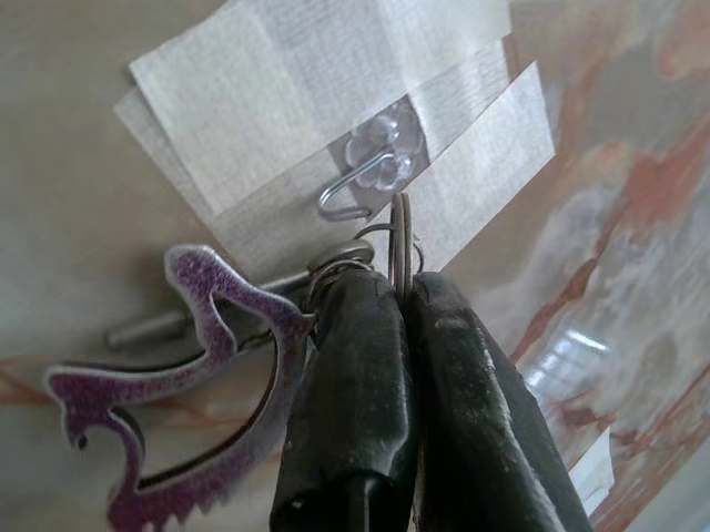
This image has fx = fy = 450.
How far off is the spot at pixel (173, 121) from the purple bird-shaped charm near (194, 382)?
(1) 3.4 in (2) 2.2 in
2
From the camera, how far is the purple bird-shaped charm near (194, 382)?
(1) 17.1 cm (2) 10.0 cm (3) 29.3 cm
2
